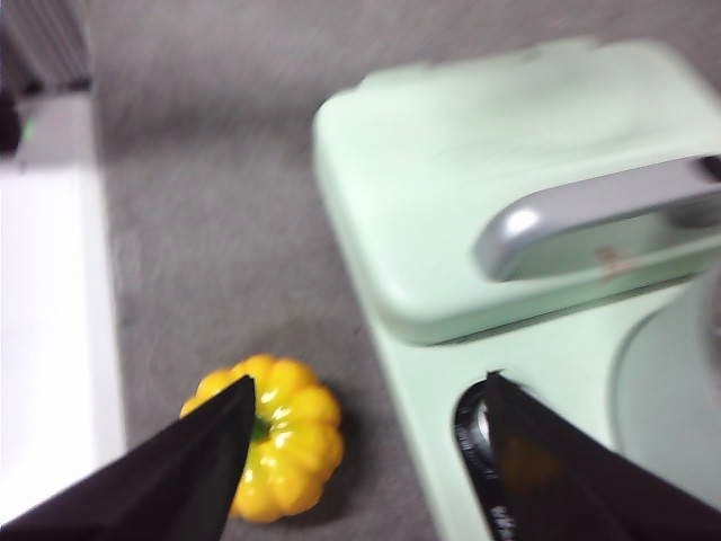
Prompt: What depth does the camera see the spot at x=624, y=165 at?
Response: Approx. 288 millimetres

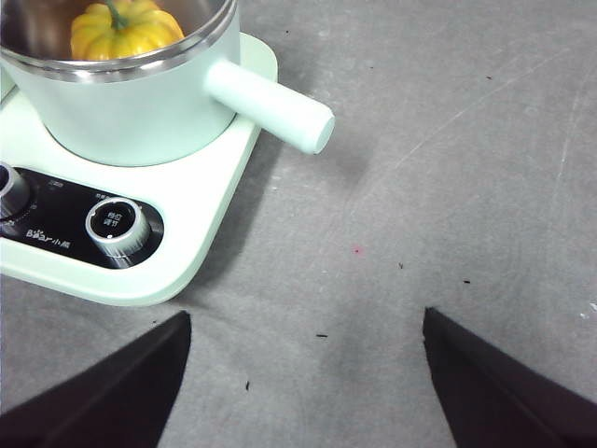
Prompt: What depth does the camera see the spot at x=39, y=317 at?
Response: Approx. 301 millimetres

